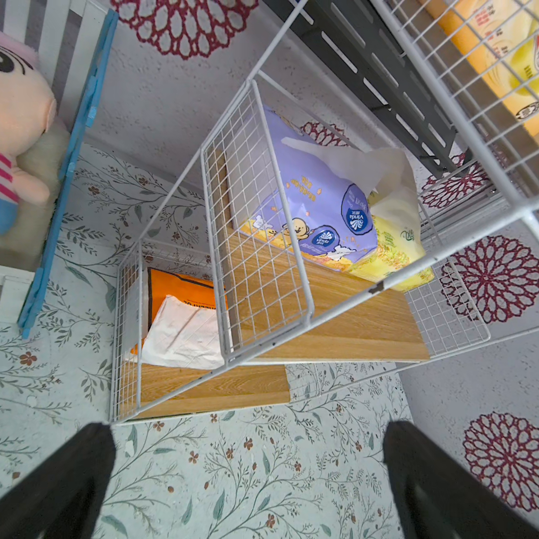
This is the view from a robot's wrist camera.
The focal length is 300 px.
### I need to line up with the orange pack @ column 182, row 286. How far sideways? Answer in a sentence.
With respect to the gripper tips, the lateral displacement of the orange pack @ column 182, row 286 is 97 millimetres to the left.

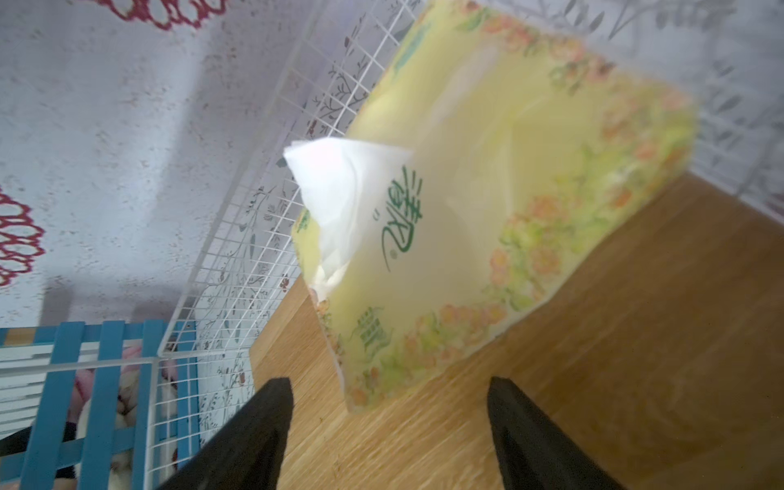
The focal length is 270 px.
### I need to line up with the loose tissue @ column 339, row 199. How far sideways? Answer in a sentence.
With respect to the gripper tips, the lateral displacement of the loose tissue @ column 339, row 199 is 21 millimetres to the left.

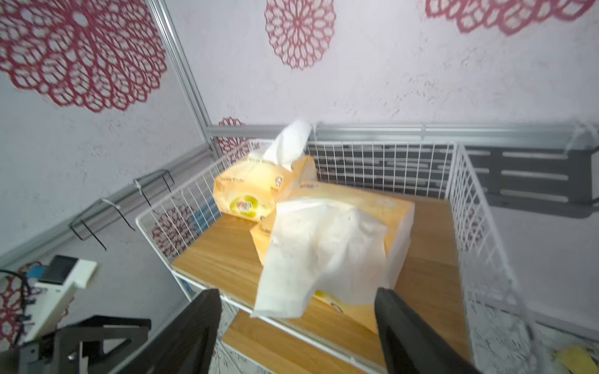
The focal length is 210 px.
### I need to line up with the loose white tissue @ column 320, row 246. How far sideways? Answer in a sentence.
With respect to the gripper tips, the lateral displacement of the loose white tissue @ column 320, row 246 is 17 millimetres to the right.

